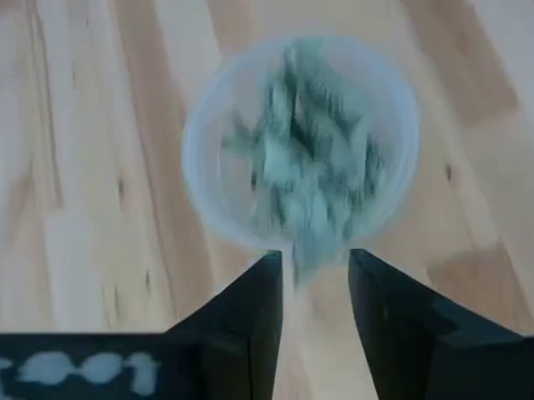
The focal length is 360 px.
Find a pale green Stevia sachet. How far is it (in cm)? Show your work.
Location: (309, 149)
Edge pixels: (265, 92), (355, 231)
Apparent span = sqrt((355 - 265)^2 + (231 - 92)^2) = 166 px
Physical span: about 8.0 cm
Depth = focal length * physical span / apparent span = 360 * 8.0 / 166 = 17.3 cm
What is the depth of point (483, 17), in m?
0.24
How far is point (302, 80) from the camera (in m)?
0.17
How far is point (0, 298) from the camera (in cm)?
27.9
